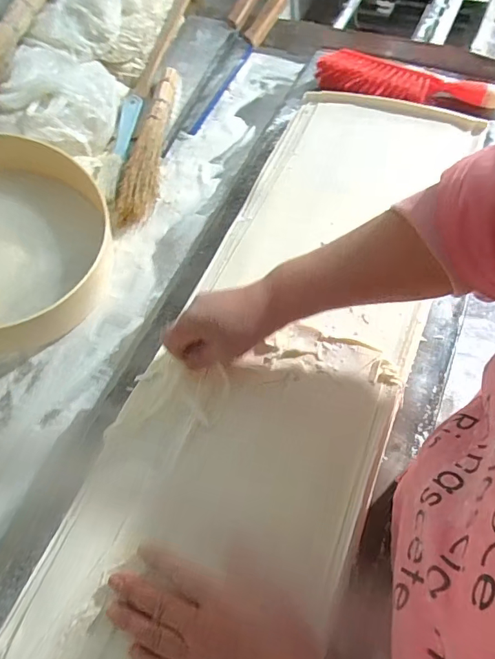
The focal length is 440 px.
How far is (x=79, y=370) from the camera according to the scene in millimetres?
584

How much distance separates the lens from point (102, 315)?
62.3 centimetres

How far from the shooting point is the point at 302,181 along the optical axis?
57.9cm

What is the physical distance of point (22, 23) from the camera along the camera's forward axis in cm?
73.8

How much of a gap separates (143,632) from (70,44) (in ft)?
2.793

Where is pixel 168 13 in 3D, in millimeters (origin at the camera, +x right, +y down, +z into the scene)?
(-151, -608, 862)

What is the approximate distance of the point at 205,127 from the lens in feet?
2.601

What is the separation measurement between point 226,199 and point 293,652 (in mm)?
582

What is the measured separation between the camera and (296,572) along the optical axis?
353mm

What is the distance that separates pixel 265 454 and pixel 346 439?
0.255ft

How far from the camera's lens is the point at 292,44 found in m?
0.895

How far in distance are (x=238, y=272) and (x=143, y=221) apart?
0.251 m

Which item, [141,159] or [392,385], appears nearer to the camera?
[392,385]

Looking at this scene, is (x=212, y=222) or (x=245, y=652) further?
(x=212, y=222)

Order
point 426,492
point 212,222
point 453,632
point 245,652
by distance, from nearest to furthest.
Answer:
point 453,632
point 426,492
point 245,652
point 212,222

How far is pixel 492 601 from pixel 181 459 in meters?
0.281

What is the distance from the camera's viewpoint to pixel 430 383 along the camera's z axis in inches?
20.69

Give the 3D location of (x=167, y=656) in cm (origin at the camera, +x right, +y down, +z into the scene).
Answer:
(-5.9, 24.1, 32.4)

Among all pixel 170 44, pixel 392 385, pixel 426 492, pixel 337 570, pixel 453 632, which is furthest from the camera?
pixel 170 44

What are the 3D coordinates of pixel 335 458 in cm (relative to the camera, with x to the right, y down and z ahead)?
(8.1, 12.0, 40.8)

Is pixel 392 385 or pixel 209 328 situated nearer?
pixel 209 328

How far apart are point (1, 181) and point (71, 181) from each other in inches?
3.77

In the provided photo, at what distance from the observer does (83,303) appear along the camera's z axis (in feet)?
2.073
